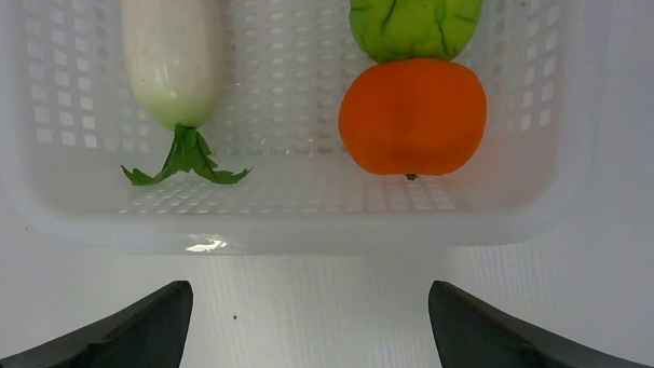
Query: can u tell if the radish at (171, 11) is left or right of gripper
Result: Left.
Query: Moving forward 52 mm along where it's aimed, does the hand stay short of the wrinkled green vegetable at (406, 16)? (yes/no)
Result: Yes.
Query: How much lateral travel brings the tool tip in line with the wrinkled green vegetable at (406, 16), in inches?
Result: 1.8 in to the right.
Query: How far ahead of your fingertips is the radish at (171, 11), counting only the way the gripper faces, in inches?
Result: 6.1 in.
